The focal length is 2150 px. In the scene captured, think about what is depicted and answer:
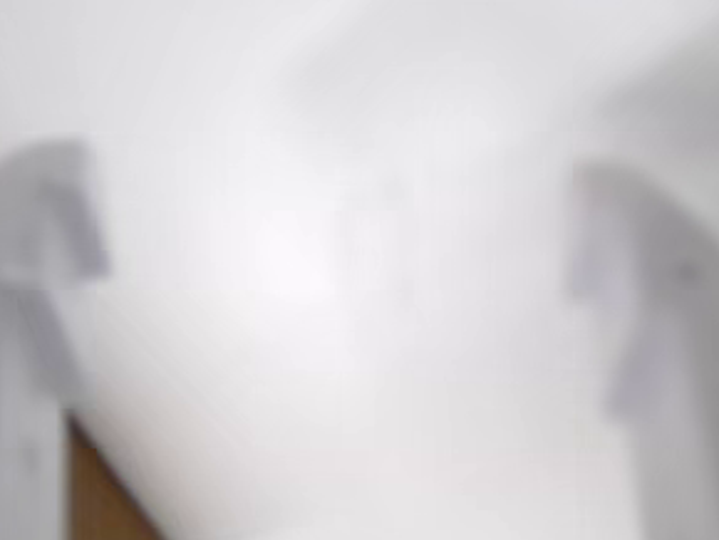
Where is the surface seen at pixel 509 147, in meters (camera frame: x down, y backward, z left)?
(-0.009, -0.160, -0.011)

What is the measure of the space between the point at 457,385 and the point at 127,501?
4.5 centimetres

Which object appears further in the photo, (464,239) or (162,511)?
(162,511)

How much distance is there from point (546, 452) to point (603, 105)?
0.112 feet

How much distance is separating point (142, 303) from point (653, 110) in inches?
2.33

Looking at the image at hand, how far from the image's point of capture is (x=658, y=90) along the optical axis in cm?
15.1

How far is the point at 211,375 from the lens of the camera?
0.631 feet

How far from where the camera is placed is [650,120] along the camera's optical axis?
0.152 meters

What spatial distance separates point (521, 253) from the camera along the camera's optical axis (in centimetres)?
16.5

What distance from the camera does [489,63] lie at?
0.157 metres

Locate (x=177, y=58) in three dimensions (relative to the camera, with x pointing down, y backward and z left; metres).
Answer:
(-0.017, -0.174, 0.015)

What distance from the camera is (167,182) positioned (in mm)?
182

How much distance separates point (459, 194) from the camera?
6.50 inches

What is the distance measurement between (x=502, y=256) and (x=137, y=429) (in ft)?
0.167

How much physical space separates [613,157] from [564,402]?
0.024m

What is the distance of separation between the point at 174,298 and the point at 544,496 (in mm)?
38

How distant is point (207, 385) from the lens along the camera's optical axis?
194 millimetres

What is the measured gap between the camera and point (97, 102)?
7.17 inches

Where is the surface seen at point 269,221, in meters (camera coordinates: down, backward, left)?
(-0.004, -0.178, 0.007)
